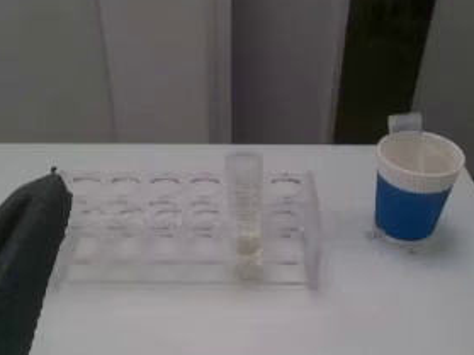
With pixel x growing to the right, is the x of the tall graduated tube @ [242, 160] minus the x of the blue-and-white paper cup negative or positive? Negative
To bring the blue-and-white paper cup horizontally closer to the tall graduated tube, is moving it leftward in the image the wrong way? No
